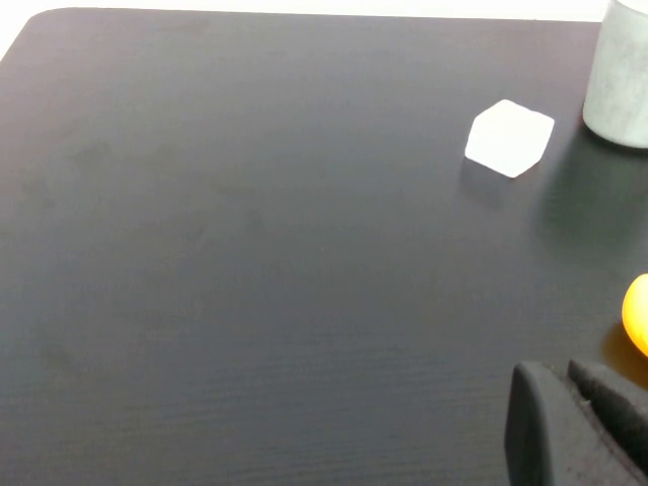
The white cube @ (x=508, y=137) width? 5 centimeters
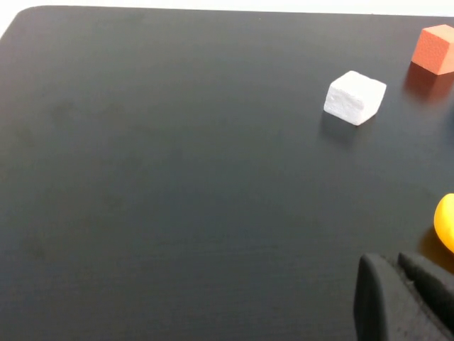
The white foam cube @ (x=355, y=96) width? 5 centimeters
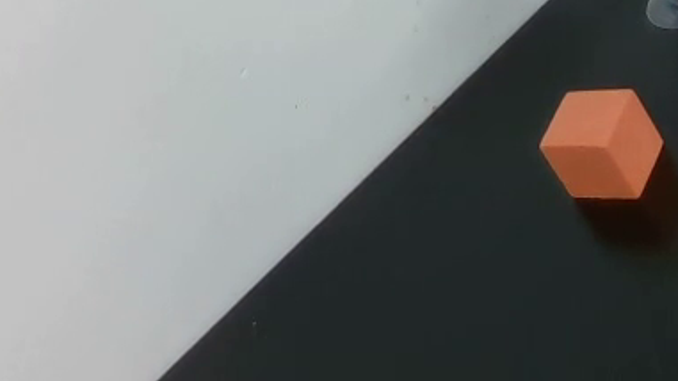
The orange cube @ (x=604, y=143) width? 6 centimeters
